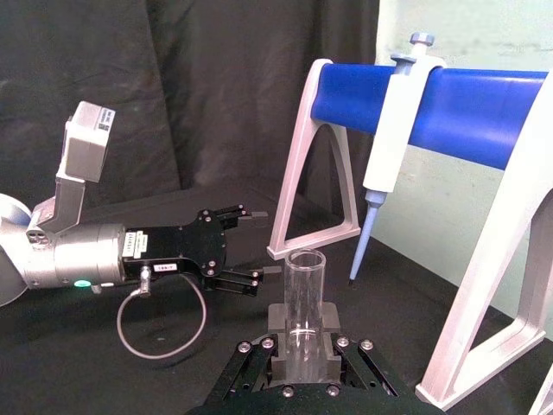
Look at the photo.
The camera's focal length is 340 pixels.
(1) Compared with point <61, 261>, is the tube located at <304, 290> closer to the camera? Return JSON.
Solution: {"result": true}
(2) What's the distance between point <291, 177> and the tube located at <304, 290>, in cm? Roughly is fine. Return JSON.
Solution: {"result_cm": 35}
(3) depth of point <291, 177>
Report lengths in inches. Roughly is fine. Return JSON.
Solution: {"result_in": 19}
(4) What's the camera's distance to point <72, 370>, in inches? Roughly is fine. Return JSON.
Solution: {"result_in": 13}
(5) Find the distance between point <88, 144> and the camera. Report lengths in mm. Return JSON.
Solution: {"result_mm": 221}
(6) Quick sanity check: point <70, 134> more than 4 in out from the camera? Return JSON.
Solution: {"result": true}
